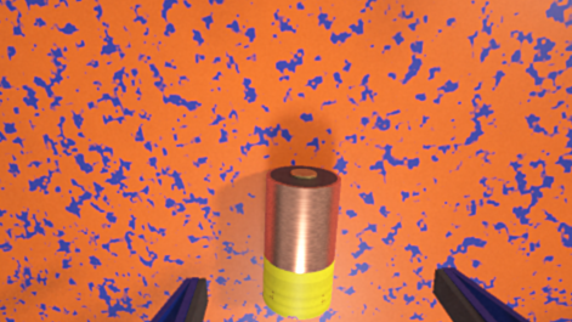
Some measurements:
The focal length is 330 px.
[request] By how much does the camera's distance to the spot at pixel column 403, row 280 exceed its distance to the battery near column 300, row 239 (cm)?
[reply] 4.1 centimeters
[request] How far off is the spot at pixel column 500, row 82 from the battery near column 300, row 239 (cm)?
[reply] 11.3 centimeters
[request] Which is farther from the spot the photo was taken from, the spot at pixel column 548, row 29 or the spot at pixel column 398, row 291?
[reply] the spot at pixel column 398, row 291
[request] What's the distance to the spot at pixel column 436, row 231 from the camera position (cm)?
[reply] 17.0 centimeters
[request] What's the z-distance of the spot at pixel column 210, row 222 from the camera (cm)?
[reply] 17.3 centimeters
